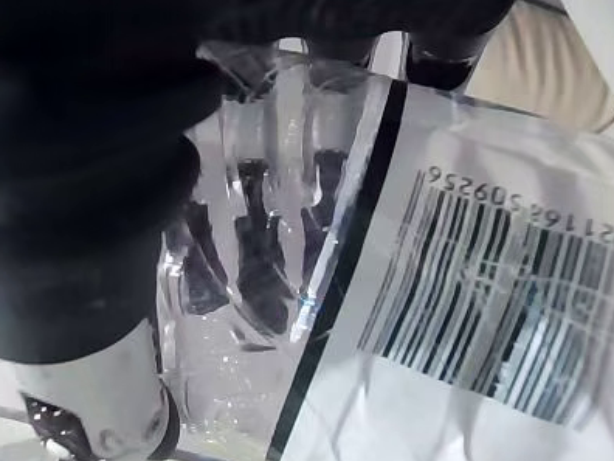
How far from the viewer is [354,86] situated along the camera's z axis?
84 millimetres

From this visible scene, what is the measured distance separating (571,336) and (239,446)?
5.9cm

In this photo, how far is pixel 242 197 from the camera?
8.1 centimetres

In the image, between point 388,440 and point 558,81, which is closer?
point 388,440

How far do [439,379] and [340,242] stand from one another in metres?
0.03

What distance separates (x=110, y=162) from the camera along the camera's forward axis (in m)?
0.05

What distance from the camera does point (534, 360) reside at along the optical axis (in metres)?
0.07

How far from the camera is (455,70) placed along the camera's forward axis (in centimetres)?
11.4

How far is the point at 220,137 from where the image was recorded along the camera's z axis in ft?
0.26

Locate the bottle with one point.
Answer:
(479, 336)

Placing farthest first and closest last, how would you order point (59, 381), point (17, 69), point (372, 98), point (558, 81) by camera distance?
point (558, 81) > point (372, 98) > point (59, 381) > point (17, 69)

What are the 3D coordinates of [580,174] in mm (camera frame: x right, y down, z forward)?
(45, -9, 83)

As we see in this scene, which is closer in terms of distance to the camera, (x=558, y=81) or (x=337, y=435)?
(x=337, y=435)

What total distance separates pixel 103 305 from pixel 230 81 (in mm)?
41

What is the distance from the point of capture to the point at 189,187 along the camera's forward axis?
0.06m

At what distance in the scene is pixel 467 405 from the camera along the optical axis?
7.7 cm

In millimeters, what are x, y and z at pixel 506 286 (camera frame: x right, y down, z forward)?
(31, 9, 77)
